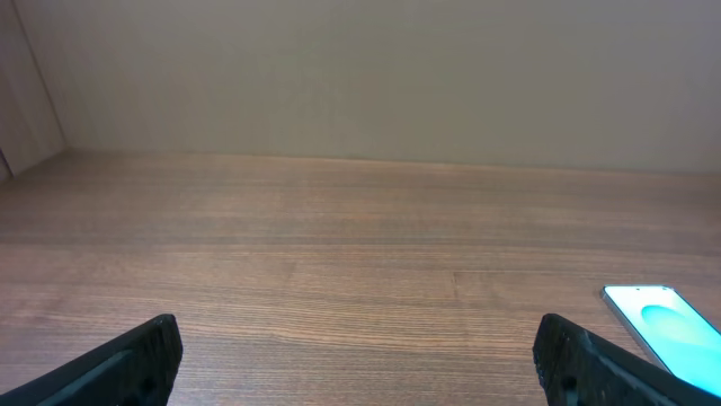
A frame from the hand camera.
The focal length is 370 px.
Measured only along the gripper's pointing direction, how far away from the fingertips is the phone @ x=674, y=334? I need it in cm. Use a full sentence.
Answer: Looking down the gripper's axis, the fingertips are behind the phone @ x=674, y=334 by 15.5 cm.
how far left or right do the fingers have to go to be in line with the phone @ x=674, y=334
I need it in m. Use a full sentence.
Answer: The lateral shift required before the jaws line up with the phone @ x=674, y=334 is 0.264 m right.
